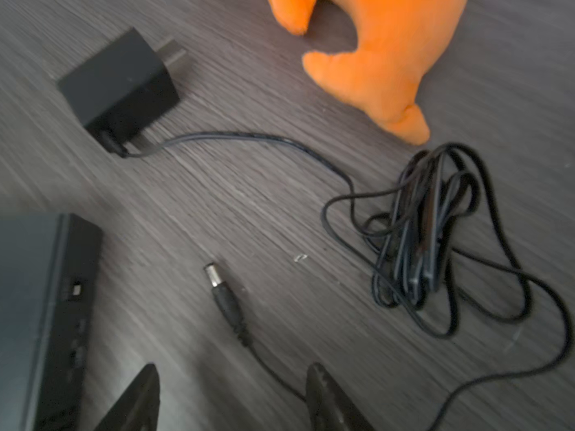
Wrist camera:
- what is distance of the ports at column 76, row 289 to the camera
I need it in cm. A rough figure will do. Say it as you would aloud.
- Ten centimetres
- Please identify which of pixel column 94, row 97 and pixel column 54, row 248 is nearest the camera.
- Pixel column 54, row 248
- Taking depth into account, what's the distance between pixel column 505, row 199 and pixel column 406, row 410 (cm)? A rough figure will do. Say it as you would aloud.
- Nine centimetres
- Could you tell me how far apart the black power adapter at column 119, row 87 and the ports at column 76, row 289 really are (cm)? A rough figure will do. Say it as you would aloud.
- Nine centimetres
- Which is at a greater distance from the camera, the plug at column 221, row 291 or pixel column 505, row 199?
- Pixel column 505, row 199
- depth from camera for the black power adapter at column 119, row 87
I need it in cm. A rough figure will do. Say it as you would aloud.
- Twelve centimetres
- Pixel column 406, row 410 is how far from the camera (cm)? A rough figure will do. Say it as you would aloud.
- Eleven centimetres
